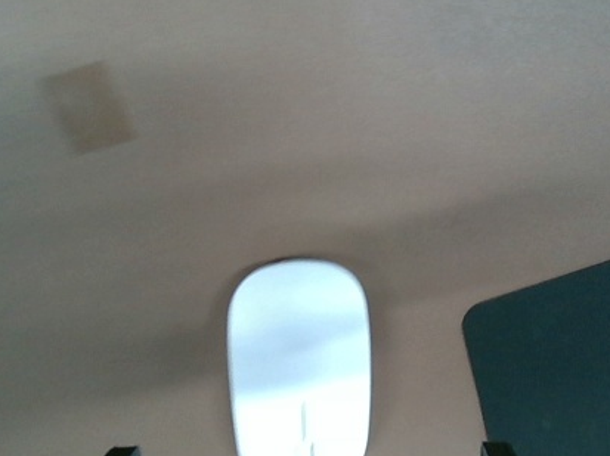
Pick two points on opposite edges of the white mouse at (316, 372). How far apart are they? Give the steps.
True span ≈ 6.0 cm
Opposite edges: (229, 372), (369, 372)
Span in pixels = 369 - 229 = 140 px
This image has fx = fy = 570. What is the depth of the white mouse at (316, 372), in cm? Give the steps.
Depth = focal length × true span / span in pixels = 570 × 6.0 / 140 = 24.4 cm
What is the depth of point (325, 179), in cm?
23.6
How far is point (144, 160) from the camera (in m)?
0.22
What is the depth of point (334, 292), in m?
0.24
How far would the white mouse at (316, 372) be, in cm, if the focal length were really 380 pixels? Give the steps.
Depth = focal length × true span / span in pixels = 380 × 6.0 / 140 = 16.3 cm
